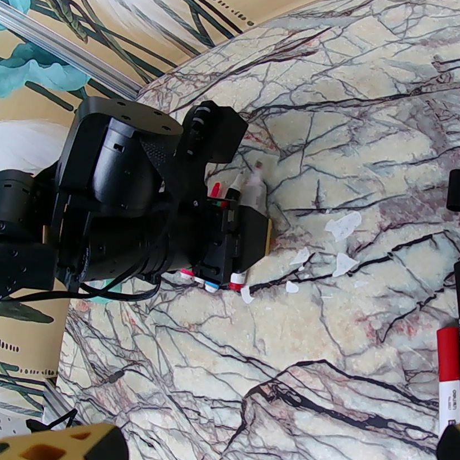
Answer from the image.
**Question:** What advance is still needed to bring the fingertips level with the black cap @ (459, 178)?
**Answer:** 202 mm.

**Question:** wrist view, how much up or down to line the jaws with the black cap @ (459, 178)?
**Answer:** 3 mm up.

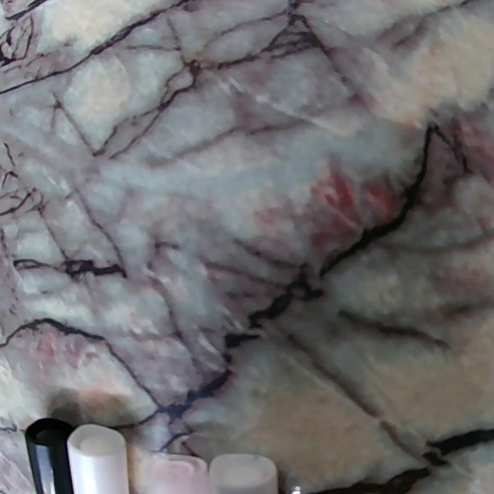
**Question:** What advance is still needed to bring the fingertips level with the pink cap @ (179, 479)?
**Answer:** 10 mm.

